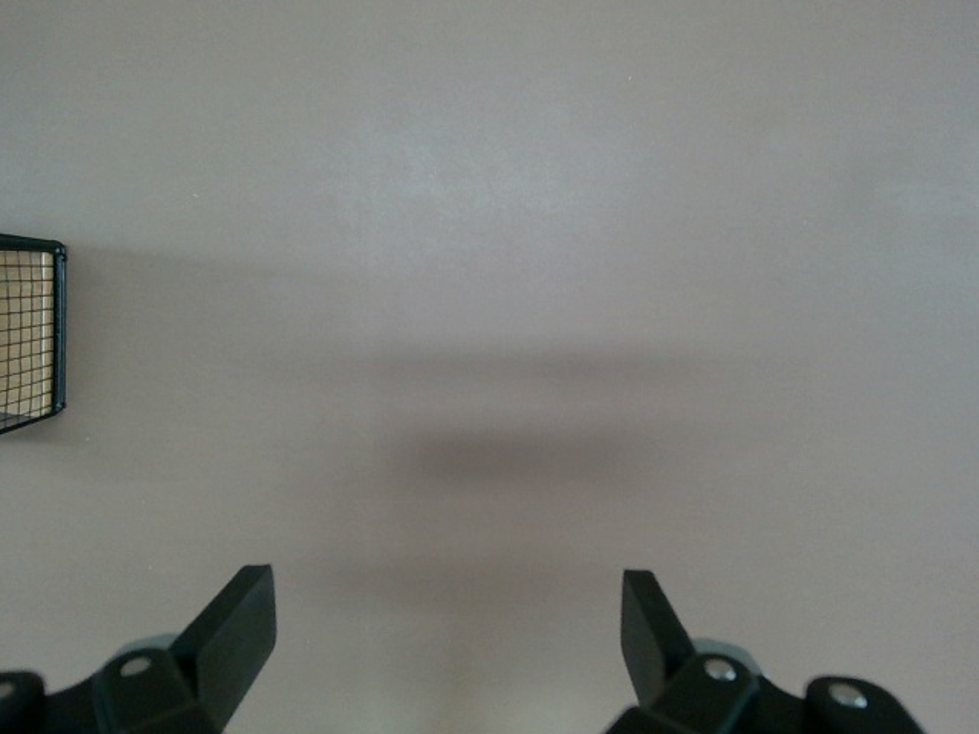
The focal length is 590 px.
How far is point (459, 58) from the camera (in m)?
0.499
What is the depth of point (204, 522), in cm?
57.3
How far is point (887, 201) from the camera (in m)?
0.522
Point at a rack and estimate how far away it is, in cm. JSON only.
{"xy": [31, 328], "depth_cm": 50.9}
